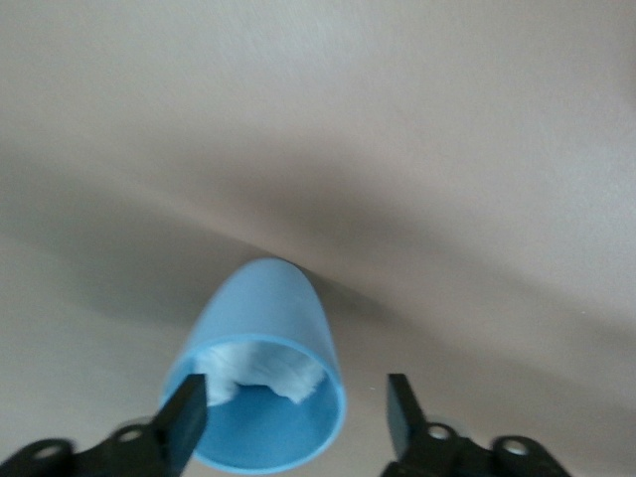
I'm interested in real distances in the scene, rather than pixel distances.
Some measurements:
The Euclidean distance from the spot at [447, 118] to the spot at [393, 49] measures 5.0 centimeters.
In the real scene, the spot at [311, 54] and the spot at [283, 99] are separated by 2.8 centimeters, point to point.
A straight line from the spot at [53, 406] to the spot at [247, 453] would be 20.6 centimeters long.
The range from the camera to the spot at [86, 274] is 25.0 centimeters.
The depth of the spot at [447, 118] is 22.4 centimeters.
